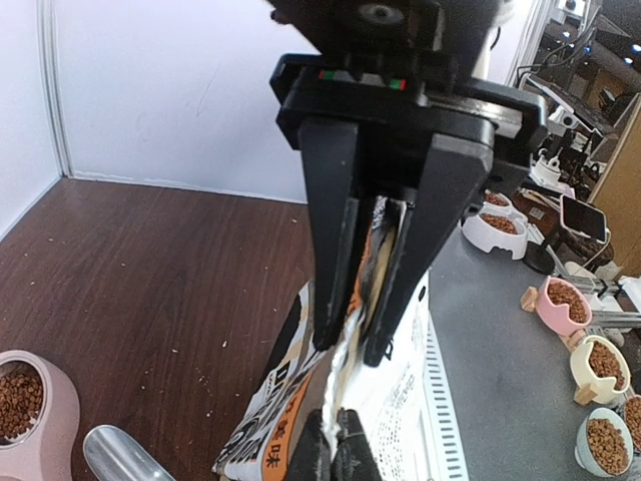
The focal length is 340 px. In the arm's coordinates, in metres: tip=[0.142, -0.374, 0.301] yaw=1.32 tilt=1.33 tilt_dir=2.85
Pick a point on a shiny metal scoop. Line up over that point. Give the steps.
Shiny metal scoop: pixel (114, 455)
Going straight down, the gripper lands: below the image
Gap right in the image ~ -0.171 m
Gap up in the image ~ 0.022 m
Image right, in the arm's axes = (cos(yaw), sin(yaw)) = (cos(1.32), sin(1.32)) = (0.248, 0.969)
Image up, in the arm's axes = (-sin(yaw), cos(yaw)) = (-0.969, 0.248)
Move = gap right * image right + gap up * image up = -0.171 * (0.248, 0.969) + 0.022 * (-0.969, 0.248) = (-0.064, -0.160) m
Target = tip + move = (0.142, -0.374) + (-0.064, -0.160) = (0.078, -0.534) m
Distance to move = sqrt((-0.064)**2 + (-0.160)**2) = 0.172 m
Lined up before moving (within 0.02 m)? 0.172 >= 0.02, so no
